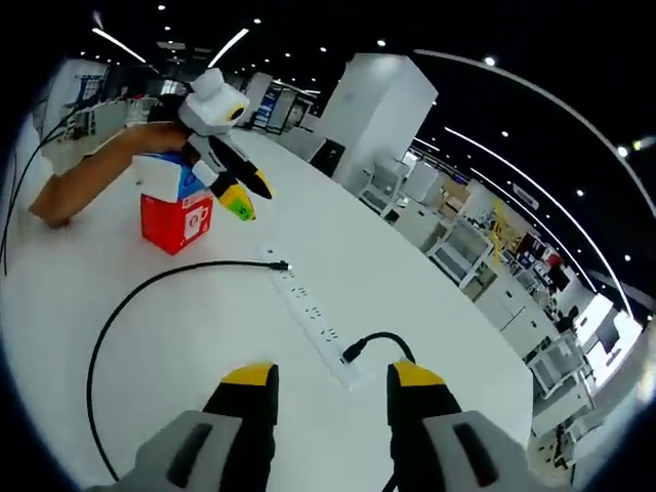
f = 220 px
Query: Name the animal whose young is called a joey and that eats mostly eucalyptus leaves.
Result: Koala
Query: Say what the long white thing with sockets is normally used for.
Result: Powering several electrical devices
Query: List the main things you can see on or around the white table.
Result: Power strip, black cables, red box, grippers, chairs, white pillar
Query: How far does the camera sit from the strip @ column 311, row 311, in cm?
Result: 32.2
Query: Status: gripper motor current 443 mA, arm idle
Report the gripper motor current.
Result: 443 mA
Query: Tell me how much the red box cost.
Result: I can't tell what the box cost from the photo.
